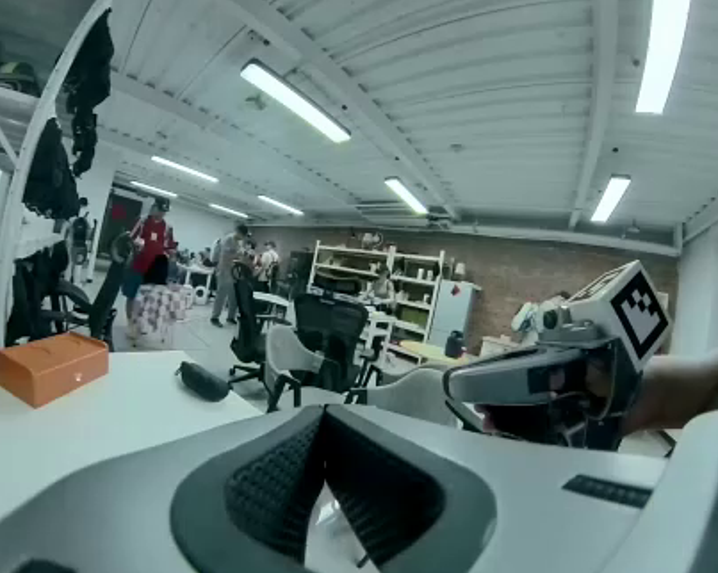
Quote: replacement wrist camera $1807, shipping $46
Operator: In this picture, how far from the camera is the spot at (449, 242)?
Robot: about 16.1 feet
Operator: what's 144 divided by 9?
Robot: 16
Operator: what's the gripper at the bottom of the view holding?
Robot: Nothing that I can see
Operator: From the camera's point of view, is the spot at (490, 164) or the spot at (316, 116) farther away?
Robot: the spot at (490, 164)
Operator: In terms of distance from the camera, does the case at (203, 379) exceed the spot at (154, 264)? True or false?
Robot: false
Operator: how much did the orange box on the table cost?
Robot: Can't tell from the photo
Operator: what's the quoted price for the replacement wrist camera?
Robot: $1807
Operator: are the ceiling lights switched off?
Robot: No, they're on
